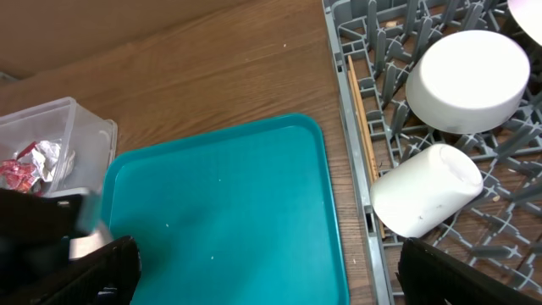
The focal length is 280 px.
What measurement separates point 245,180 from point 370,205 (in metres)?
0.21

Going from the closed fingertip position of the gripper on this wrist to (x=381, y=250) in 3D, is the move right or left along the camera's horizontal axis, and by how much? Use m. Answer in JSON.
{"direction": "right", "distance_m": 0.105}

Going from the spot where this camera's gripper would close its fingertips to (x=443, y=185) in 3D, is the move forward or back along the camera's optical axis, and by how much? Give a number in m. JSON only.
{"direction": "forward", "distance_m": 0.145}

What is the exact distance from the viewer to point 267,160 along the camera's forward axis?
43.0 centimetres

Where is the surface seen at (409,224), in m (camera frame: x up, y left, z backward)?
(-0.071, -0.138, -0.268)

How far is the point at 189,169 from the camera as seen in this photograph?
1.550 feet

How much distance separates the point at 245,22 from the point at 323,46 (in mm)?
181

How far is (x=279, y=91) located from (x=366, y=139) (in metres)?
0.18

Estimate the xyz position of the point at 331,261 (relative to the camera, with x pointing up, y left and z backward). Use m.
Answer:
(-0.141, -0.081, -0.352)

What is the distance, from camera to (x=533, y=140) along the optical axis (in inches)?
12.40

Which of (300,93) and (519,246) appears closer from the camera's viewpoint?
(519,246)

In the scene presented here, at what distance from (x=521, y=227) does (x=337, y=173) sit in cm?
20.8

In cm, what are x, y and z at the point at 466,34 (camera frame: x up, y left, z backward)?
(12.8, -21.6, -29.8)

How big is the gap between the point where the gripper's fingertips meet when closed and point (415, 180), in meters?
0.21

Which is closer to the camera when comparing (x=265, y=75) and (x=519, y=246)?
(x=519, y=246)

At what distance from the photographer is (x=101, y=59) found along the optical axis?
2.207 ft

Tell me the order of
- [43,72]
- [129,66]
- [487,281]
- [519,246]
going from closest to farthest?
[487,281] < [519,246] < [129,66] < [43,72]

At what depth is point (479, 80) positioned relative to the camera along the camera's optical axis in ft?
0.91

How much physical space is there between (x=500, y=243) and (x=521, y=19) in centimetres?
23.3

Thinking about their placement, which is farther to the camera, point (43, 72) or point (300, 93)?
point (43, 72)

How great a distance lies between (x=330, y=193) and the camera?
36.7 cm

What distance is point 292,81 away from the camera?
46.7 centimetres

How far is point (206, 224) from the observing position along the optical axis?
1.398 feet

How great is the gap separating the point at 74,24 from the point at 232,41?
0.38 m

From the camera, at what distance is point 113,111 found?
1.942 feet

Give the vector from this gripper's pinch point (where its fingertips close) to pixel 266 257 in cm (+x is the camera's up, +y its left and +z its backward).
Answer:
(-11.3, 0.3, -28.5)

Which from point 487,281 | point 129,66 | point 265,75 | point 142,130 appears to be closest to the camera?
point 487,281
